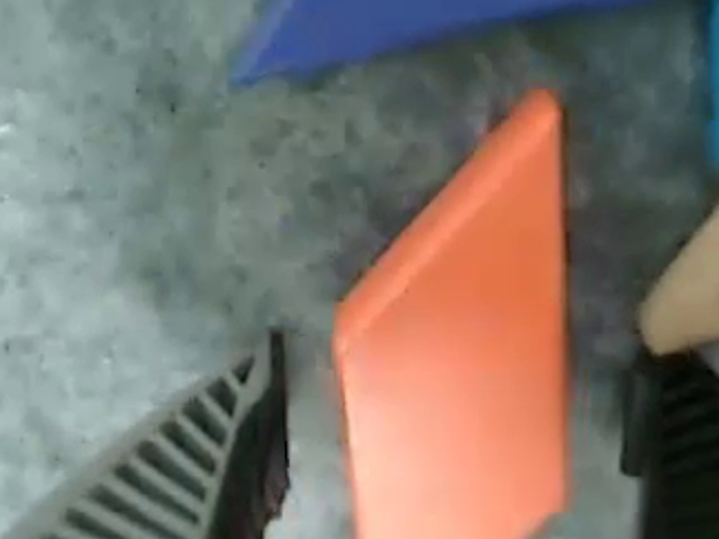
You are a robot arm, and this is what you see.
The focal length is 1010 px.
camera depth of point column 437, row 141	0.10 m
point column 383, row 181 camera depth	0.10 m
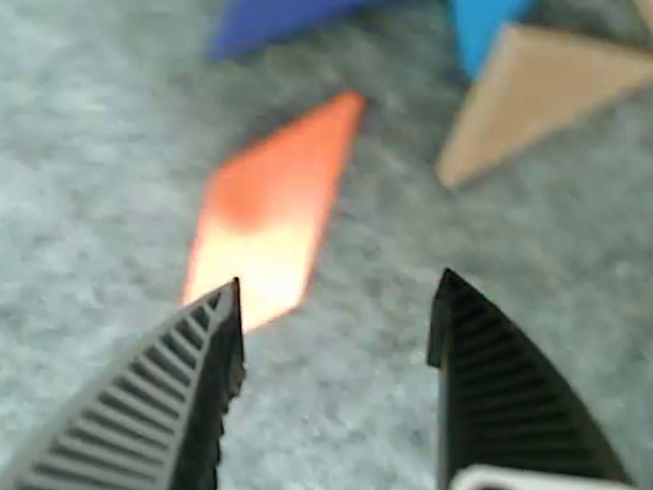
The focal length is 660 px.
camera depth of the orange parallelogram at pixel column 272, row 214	0.13 m
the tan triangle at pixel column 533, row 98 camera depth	0.12 m
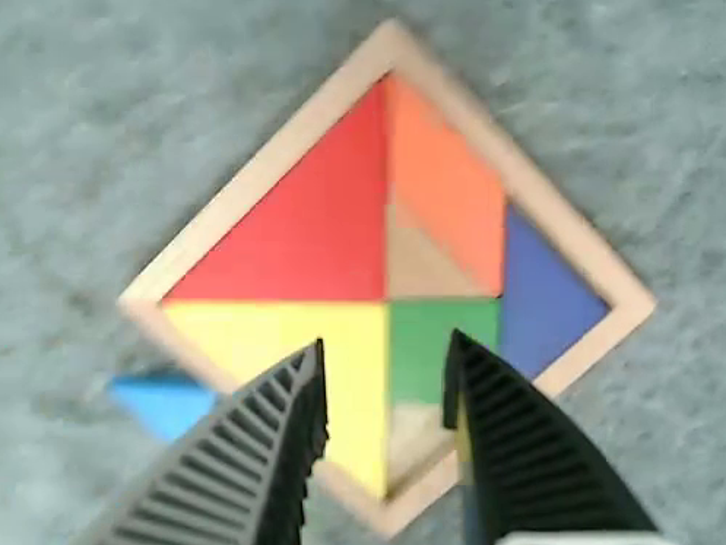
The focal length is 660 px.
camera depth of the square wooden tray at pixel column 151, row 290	0.20 m
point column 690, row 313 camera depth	0.21 m
